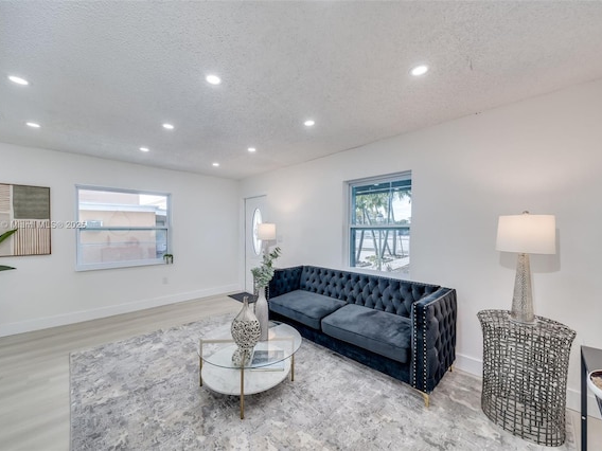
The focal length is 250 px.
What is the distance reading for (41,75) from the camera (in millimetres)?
1827

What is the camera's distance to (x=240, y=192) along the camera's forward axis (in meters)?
5.81

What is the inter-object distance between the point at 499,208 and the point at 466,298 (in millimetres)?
947

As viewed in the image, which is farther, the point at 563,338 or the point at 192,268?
the point at 192,268

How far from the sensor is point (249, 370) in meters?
2.21

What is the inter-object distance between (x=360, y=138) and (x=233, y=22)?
217 cm

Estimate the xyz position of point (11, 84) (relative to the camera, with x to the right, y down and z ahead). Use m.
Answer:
(-2.36, -1.15, 1.93)

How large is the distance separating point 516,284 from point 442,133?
1647 millimetres

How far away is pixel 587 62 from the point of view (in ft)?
6.09

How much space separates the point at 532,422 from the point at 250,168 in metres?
4.65

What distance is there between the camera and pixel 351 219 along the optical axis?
12.6 ft

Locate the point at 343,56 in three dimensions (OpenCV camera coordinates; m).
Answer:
(0.28, -1.15, 1.72)

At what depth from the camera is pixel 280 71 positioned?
6.09 ft

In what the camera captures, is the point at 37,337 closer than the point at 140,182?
Yes

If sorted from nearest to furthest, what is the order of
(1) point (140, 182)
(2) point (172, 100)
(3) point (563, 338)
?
1. (3) point (563, 338)
2. (2) point (172, 100)
3. (1) point (140, 182)

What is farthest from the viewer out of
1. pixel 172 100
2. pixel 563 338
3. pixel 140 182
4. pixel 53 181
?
pixel 140 182

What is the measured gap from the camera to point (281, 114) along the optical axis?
2568 millimetres

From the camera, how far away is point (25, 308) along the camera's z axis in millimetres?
3362

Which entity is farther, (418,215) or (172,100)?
(418,215)

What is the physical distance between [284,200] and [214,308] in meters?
2.32

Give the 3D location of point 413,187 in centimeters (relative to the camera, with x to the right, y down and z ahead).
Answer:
(132, -45, 305)

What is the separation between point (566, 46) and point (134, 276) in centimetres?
574

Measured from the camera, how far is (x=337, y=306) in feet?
10.4
